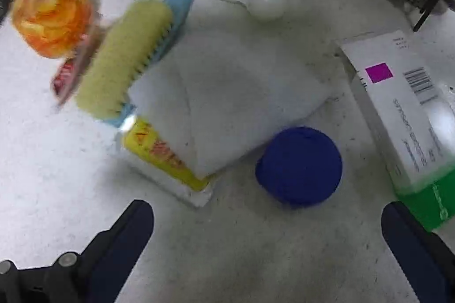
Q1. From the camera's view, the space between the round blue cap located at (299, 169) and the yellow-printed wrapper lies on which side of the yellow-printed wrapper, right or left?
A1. right

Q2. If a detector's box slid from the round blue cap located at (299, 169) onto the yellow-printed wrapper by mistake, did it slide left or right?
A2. left

